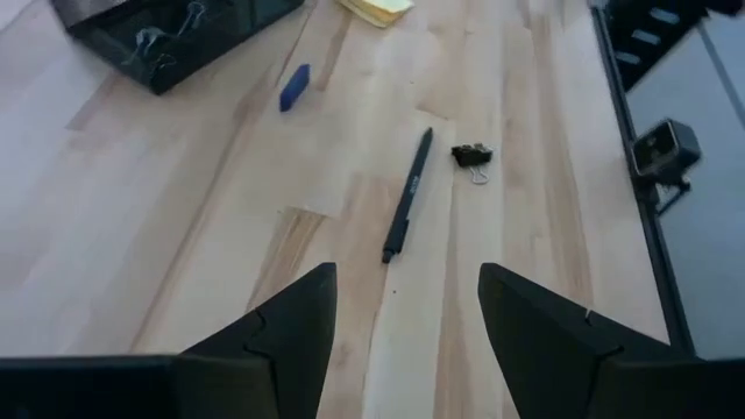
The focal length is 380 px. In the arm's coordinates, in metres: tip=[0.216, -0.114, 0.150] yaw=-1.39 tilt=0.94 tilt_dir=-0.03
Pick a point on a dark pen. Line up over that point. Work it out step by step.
Dark pen: pixel (399, 226)
Going straight down, the gripper lands at: (325, 369)
Gap right in the picture ≈ 0.050 m
Gap up in the picture ≈ 0.106 m
Picture right, in the arm's axes = (cos(yaw), sin(yaw)) = (cos(-1.39), sin(-1.39)) = (0.180, -0.984)
Picture up, in the arm's axes = (-sin(yaw), cos(yaw)) = (0.984, 0.180)
Move = gap right × picture right + gap up × picture up = 0.050 × (0.180, -0.984) + 0.106 × (0.984, 0.180) = (0.113, -0.030) m
Goal = tip + move = (0.216, -0.114) + (0.113, -0.030) = (0.329, -0.144) m
Distance to move = √(0.113² + (-0.030)²) = 0.117 m
Lined up before moving (within 0.02 m)? 0.117 ≥ 0.02, so no
